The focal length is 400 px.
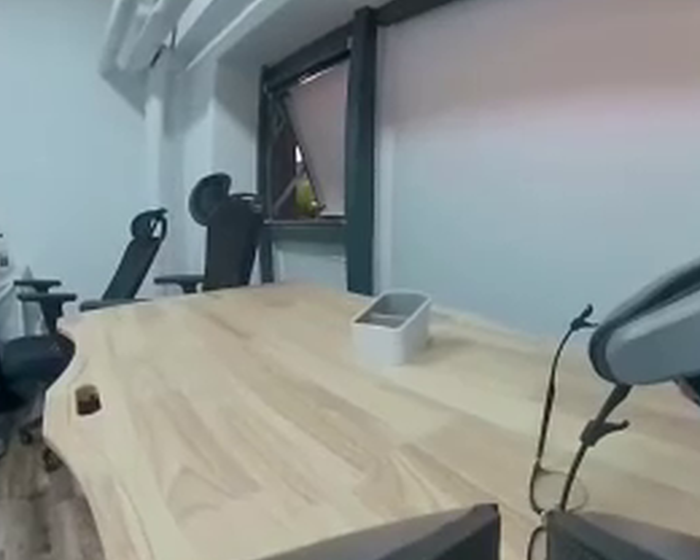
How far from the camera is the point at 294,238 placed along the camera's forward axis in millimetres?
2288

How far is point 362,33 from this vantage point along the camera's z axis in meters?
1.588

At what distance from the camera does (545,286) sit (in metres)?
1.109

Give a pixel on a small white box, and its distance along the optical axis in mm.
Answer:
(389, 329), 615 mm

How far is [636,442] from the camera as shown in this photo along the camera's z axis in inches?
12.77

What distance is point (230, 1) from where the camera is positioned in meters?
1.925

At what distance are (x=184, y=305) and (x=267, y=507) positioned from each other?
92.5 centimetres

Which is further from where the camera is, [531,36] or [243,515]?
[531,36]

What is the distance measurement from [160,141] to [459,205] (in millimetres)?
2189

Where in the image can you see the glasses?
[553, 494]

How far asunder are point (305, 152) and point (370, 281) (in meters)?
0.927

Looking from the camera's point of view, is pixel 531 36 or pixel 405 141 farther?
pixel 405 141

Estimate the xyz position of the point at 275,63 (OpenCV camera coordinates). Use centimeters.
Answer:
(-46.3, -118.0, 225.2)

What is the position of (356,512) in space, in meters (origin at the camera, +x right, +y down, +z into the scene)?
(-0.005, 0.185, 0.307)

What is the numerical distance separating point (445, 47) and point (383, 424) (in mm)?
1372

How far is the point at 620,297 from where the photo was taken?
909 mm

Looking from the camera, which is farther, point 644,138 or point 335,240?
point 335,240

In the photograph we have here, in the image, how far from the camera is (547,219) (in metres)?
1.080

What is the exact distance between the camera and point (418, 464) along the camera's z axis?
0.362 m
